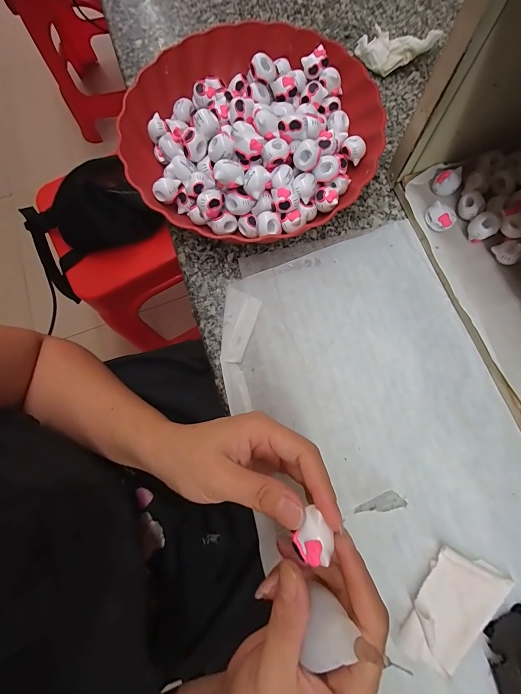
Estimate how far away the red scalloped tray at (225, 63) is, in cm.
32.8
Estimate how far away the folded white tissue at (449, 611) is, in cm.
23.3
